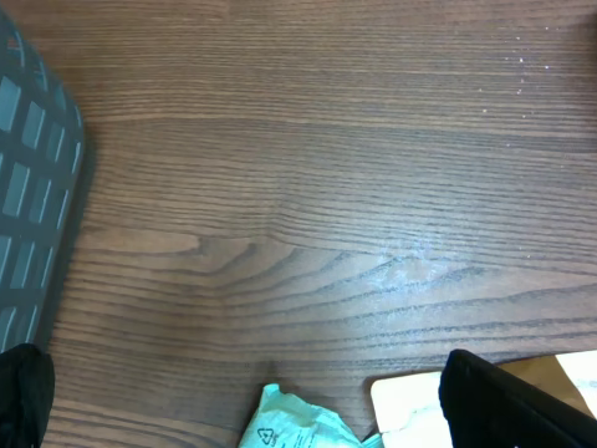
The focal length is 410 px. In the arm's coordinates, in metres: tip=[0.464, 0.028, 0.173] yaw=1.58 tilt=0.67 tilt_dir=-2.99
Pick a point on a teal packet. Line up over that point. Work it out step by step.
Teal packet: at (294, 423)
Where the gripper would land: (272, 330)
Gap right in the picture: about 0.014 m
Gap up in the picture: about -0.052 m
Picture right, in the arm's axes = (cos(yaw), sin(yaw)) = (cos(1.58), sin(1.58)) = (-0.009, 1.000)
Picture up, in the arm's axes = (-sin(yaw), cos(yaw)) = (-1.000, -0.009)
Move = gap right * picture right + gap up * picture up = 0.014 * (-0.009, 1.000) + (-0.052) * (-1.000, -0.009) = (0.052, 0.014) m
Target = tip + move = (0.464, 0.028) + (0.052, 0.014) = (0.516, 0.042) m
Length of the move = sqrt(0.052^2 + 0.014^2) = 0.054 m
Lined up already (within 0.02 m)? 0.054 >= 0.02, so no
